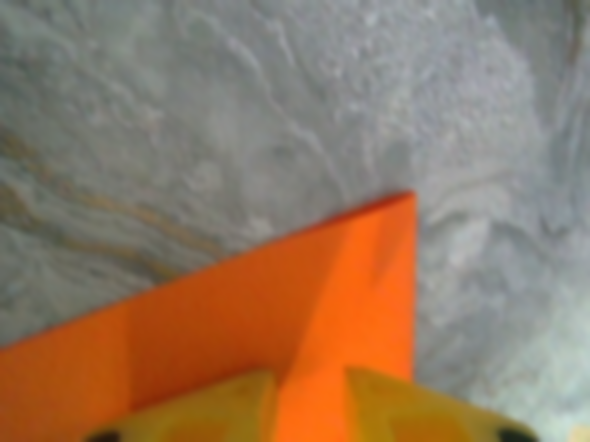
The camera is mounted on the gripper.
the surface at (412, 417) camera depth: 7 centimeters
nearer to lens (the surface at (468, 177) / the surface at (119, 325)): the surface at (119, 325)
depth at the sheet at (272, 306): 9 centimeters
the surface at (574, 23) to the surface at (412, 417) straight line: 15 centimeters
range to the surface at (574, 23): 15 centimeters
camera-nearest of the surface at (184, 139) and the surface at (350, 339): the surface at (184, 139)
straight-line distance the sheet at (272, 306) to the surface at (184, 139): 4 centimeters
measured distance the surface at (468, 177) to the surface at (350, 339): 6 centimeters
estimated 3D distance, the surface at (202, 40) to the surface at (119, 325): 5 centimeters
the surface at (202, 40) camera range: 7 centimeters
